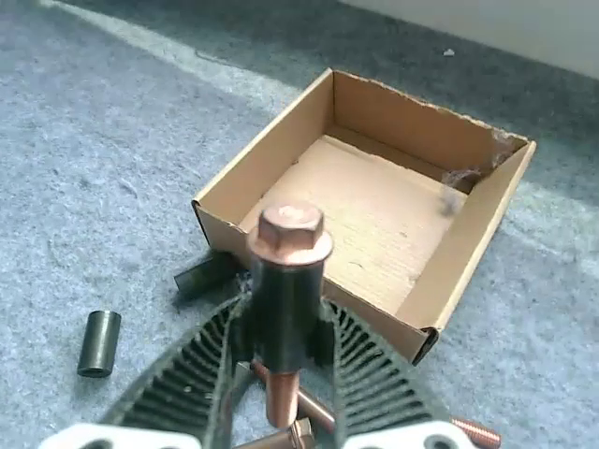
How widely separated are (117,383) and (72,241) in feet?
0.354

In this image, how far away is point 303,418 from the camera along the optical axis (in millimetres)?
215

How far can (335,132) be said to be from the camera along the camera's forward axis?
1.111ft

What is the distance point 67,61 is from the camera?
0.412m

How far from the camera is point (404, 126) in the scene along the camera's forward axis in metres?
0.307

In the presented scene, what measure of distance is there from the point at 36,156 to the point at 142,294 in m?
0.165

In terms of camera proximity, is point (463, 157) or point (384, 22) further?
point (384, 22)

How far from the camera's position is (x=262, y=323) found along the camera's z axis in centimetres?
11.4

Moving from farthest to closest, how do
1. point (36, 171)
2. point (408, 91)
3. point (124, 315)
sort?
1. point (408, 91)
2. point (36, 171)
3. point (124, 315)

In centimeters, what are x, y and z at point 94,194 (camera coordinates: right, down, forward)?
(-15.8, -2.3, 31.0)

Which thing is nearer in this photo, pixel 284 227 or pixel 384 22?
pixel 284 227

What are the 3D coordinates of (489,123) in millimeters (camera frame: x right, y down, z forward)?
(148, -84, 348)

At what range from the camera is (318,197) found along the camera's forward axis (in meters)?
0.301

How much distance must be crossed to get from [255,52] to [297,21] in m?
0.070

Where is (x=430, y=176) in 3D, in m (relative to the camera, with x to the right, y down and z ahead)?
(0.088, -0.036, 0.309)

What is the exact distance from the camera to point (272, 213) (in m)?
0.103

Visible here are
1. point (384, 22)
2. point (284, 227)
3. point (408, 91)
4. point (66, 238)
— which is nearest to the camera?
point (284, 227)

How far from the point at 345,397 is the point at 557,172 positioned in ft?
0.977

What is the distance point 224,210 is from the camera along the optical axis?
264 mm

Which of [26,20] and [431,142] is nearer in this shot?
[431,142]

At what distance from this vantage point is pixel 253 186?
283 millimetres

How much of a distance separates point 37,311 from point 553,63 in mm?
460
